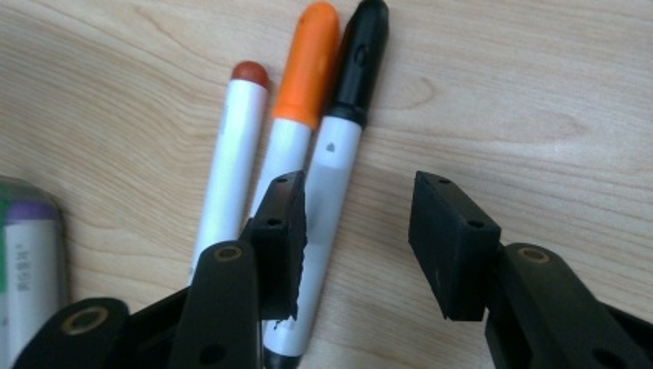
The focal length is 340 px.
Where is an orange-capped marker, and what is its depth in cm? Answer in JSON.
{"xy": [313, 48], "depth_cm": 11.9}
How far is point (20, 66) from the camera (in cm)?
16.3
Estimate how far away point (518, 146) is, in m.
0.117
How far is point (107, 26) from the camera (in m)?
0.156
